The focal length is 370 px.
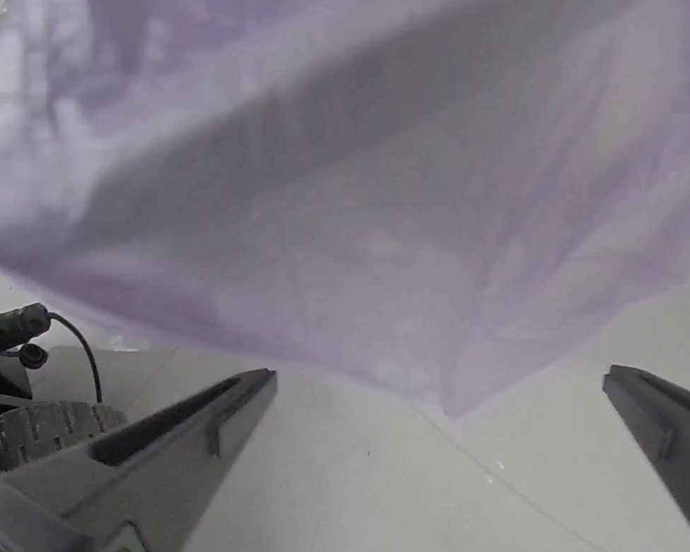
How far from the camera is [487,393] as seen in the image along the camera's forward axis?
0.748 ft

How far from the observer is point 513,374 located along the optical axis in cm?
22.3

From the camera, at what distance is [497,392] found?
0.225m

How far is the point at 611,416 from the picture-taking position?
19.0 centimetres
